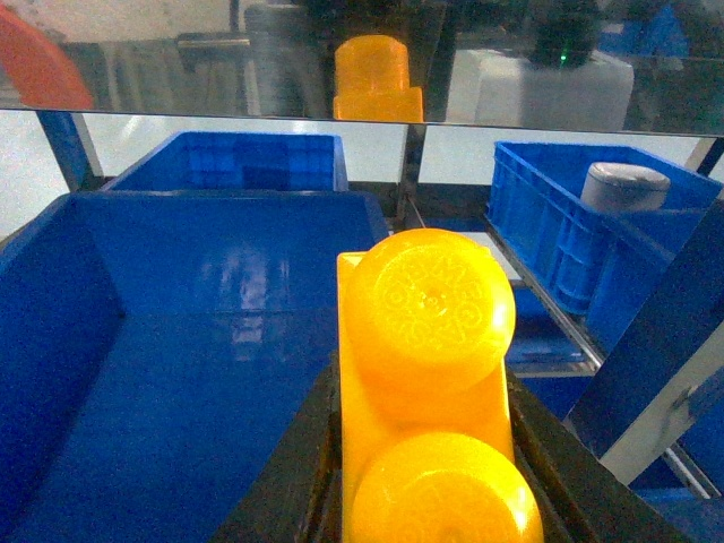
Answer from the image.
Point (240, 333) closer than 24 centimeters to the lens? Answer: Nope.
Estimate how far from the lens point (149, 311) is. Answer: As far as I can tell, point (149, 311) is 60.0 centimeters from the camera.
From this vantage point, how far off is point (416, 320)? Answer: The picture puts point (416, 320) at a depth of 6.6 centimeters.
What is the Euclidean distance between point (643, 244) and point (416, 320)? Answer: The straight-line distance between point (643, 244) and point (416, 320) is 54.1 centimeters.
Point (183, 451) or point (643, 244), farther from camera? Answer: Between point (643, 244) and point (183, 451), the one that lies farther from the camera is point (643, 244).
